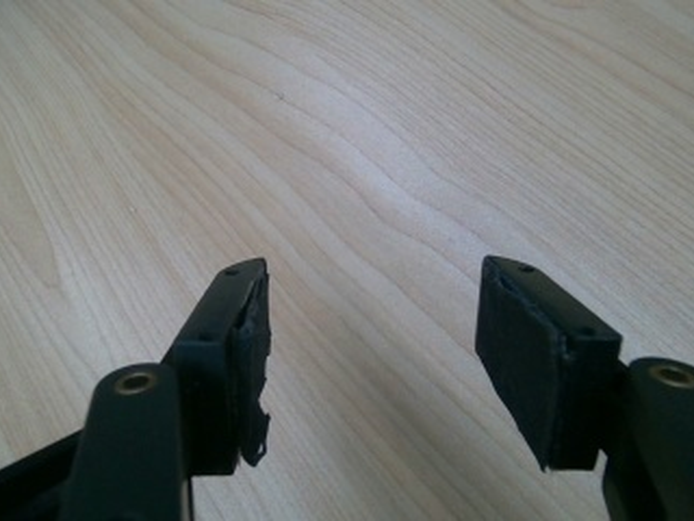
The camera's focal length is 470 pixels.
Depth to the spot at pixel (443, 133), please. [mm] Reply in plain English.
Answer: In this image, the depth of the spot at pixel (443, 133) is roughly 182 millimetres.
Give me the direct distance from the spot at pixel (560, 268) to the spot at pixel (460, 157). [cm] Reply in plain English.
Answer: Going straight from the spot at pixel (560, 268) to the spot at pixel (460, 157) covers 5.4 centimetres.
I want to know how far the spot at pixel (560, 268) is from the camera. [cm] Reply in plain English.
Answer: The estimated depth of the spot at pixel (560, 268) from the camera is 16.0 centimetres.
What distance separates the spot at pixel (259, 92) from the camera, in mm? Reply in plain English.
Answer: The range from the camera to the spot at pixel (259, 92) is 195 millimetres.
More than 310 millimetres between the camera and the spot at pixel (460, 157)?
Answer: no
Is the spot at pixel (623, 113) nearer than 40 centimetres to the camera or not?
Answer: yes
